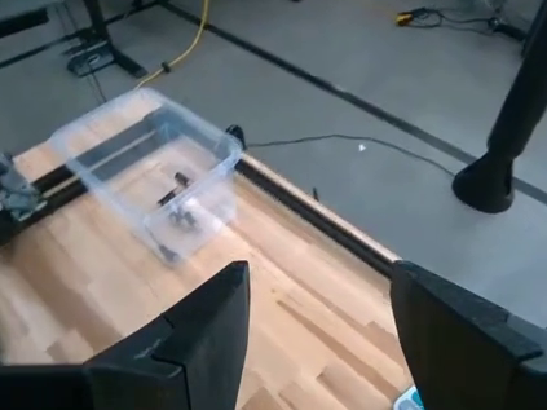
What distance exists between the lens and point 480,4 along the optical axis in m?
3.017

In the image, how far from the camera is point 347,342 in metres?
0.565

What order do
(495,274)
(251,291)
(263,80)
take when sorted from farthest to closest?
(263,80) > (495,274) > (251,291)

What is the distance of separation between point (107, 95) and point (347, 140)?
141.0cm

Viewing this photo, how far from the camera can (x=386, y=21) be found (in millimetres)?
2985

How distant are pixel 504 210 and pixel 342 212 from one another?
28.14 inches

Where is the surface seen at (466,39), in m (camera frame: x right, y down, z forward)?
(1.297, -1.115, 2.782)

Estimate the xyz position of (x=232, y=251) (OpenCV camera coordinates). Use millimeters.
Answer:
(-65, 74, 670)

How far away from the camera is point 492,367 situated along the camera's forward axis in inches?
2.47

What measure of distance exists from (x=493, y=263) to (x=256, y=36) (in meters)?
2.120

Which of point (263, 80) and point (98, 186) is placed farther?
point (263, 80)

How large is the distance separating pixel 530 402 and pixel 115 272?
0.664 m

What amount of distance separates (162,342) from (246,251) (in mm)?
607

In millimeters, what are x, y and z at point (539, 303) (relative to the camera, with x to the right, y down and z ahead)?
(983, 363, 1511)

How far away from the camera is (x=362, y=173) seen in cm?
198.5

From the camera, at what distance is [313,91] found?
8.057 ft

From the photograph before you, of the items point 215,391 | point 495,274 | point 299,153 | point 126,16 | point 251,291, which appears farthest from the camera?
point 126,16

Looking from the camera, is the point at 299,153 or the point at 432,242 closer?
the point at 432,242

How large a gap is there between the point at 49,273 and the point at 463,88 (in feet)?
7.938

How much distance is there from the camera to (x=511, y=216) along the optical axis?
1782mm

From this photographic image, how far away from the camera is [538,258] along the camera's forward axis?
1.638 meters

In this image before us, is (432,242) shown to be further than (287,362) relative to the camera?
Yes

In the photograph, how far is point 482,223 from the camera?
5.781 feet
